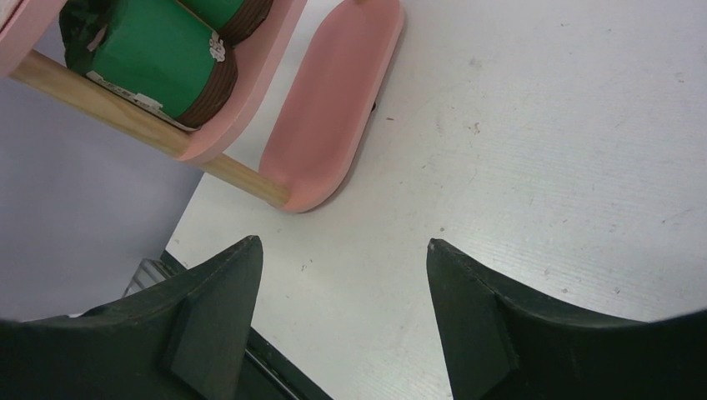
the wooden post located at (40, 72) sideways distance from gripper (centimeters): 25.0 to the left
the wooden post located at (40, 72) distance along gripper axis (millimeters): 185
